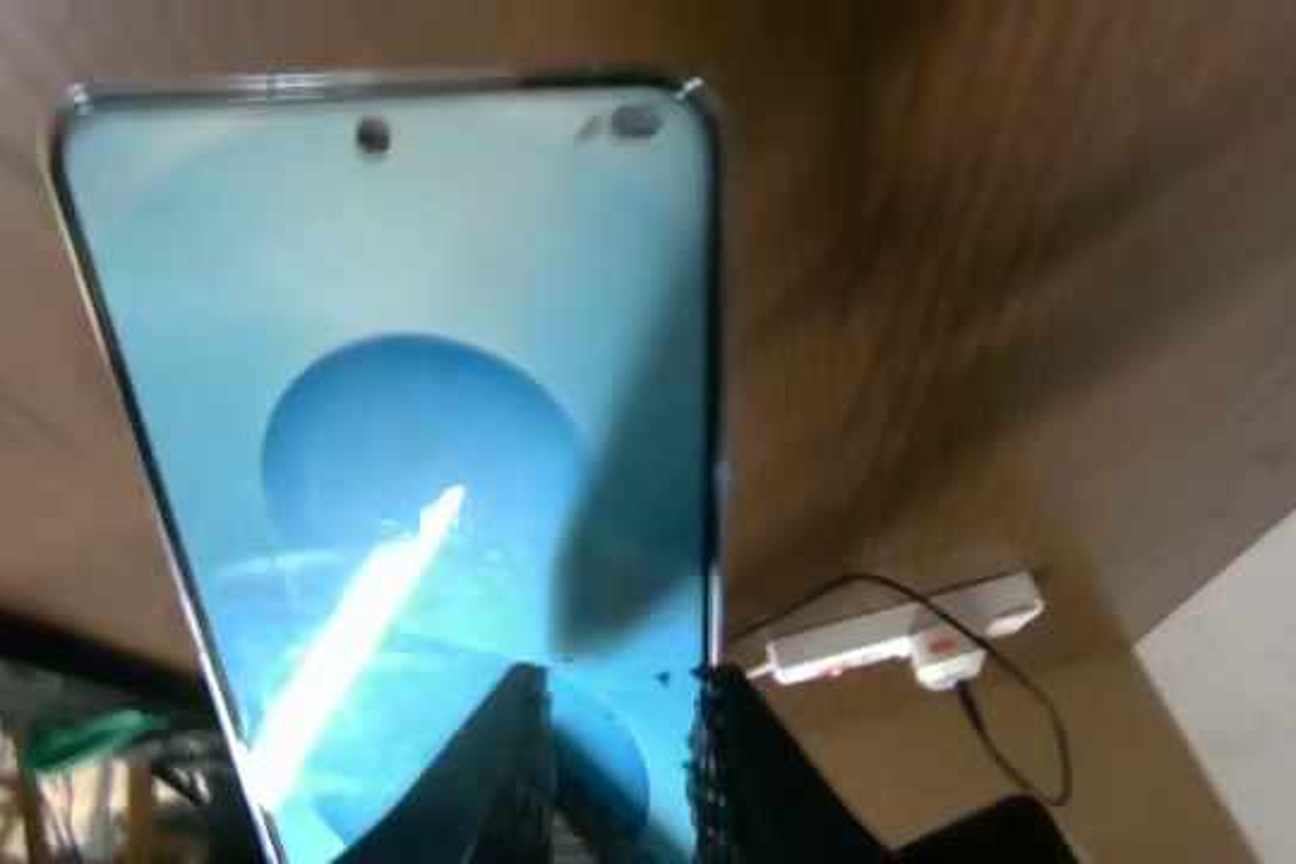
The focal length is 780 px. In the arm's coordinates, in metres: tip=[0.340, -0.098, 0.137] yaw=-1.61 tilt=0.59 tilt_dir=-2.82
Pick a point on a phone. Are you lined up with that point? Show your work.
Phone: at (397, 262)
Spot straight below the gripper: (586, 599)
Gap right in the picture ≈ -0.013 m
Gap up in the picture ≈ 0.038 m
Picture right, in the arm's axes = (cos(yaw), sin(yaw)) = (cos(-1.61), sin(-1.61)) = (-0.039, -0.999)
Picture up, in the arm's axes = (-sin(yaw), cos(yaw)) = (0.999, -0.039)
Move = gap right × picture right + gap up × picture up = -0.013 × (-0.039, -0.999) + 0.038 × (0.999, -0.039) = (0.038, 0.012) m
Target = tip + move = (0.340, -0.098) + (0.038, 0.012) = (0.378, -0.086) m
Length of the move = √(0.038² + 0.012²) = 0.040 m
Lined up (within 0.02 m)? 0.040 ≥ 0.02, so no
